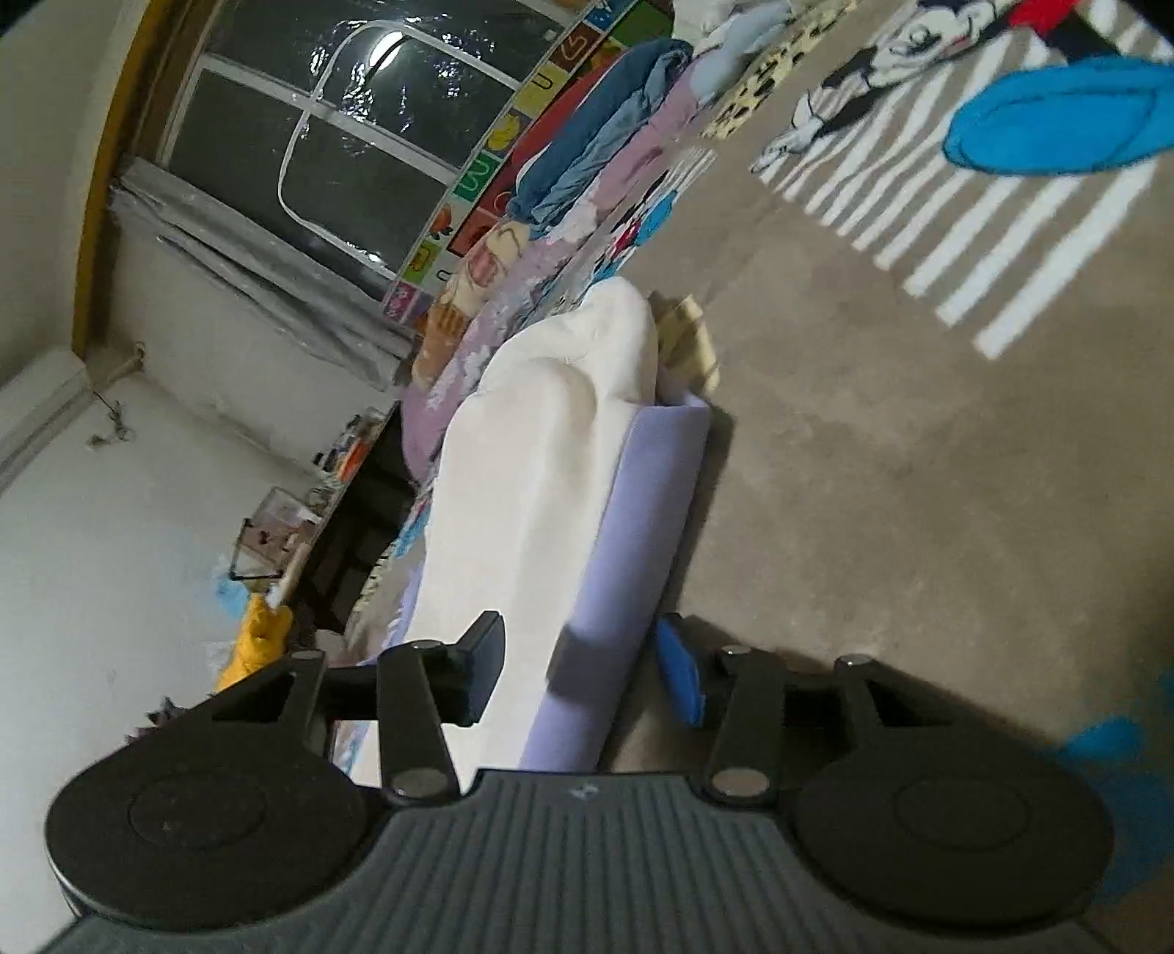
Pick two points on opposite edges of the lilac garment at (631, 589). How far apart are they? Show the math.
Actual size ≈ 2.5 cm
Endpoints: (584, 573), (659, 599)
Apparent size = √((659 − 584)² + (599 − 573)²) = 79 px
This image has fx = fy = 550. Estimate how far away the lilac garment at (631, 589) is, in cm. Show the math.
Depth = focal length × actual size / apparent size = 550 × 2.5 / 79 = 17.4 cm
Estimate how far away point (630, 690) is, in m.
0.160
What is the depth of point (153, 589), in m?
1.562
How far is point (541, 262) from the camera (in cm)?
117.4
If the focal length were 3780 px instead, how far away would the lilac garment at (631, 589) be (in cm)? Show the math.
Depth = focal length × actual size / apparent size = 3780 × 2.5 / 79 = 119.6 cm
